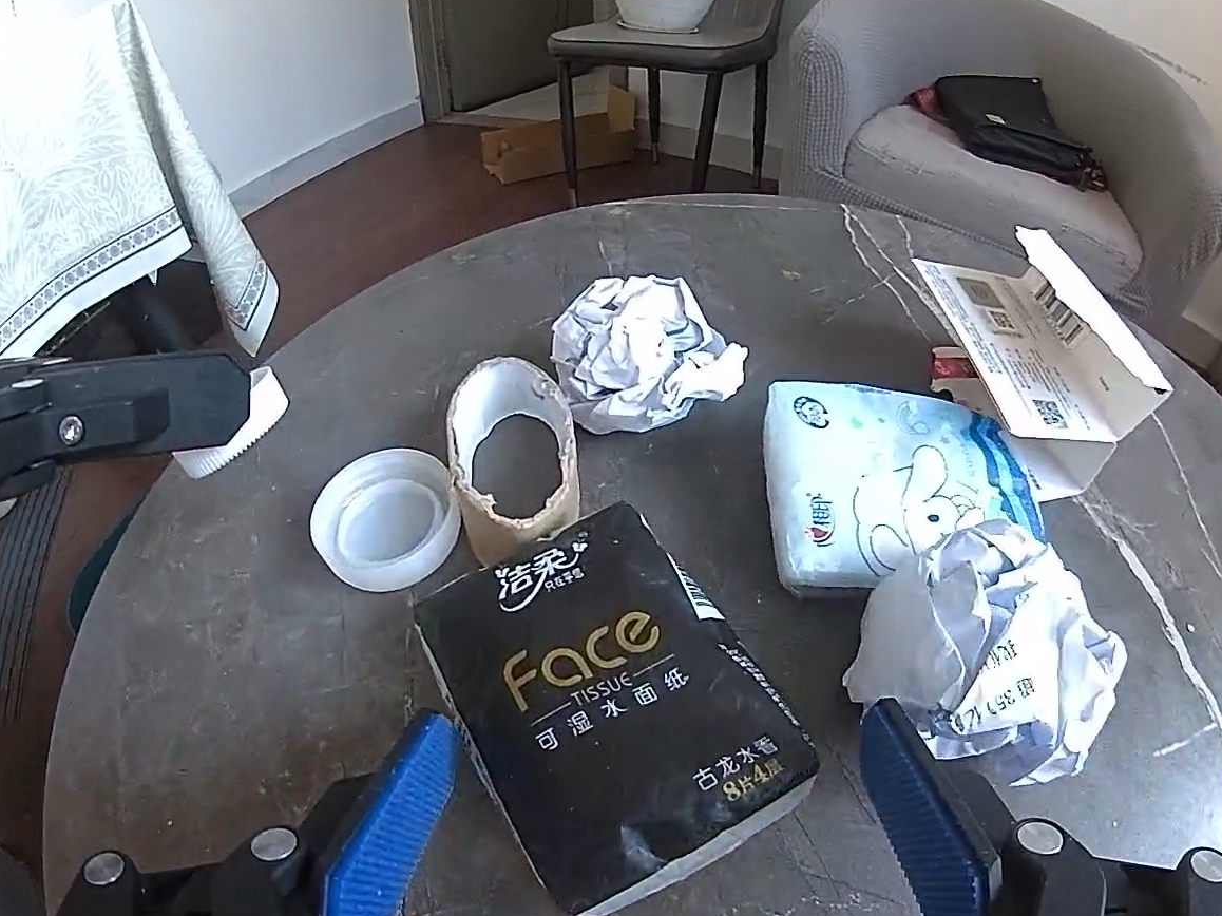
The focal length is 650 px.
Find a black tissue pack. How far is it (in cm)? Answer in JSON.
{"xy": [630, 740], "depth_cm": 10.9}
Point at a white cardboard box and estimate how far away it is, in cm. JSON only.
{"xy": [1069, 378], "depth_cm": 16.9}
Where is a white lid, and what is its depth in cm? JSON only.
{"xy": [383, 521], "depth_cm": 15.8}
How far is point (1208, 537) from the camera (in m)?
0.171
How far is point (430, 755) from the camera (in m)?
0.101
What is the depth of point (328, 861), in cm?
6.9
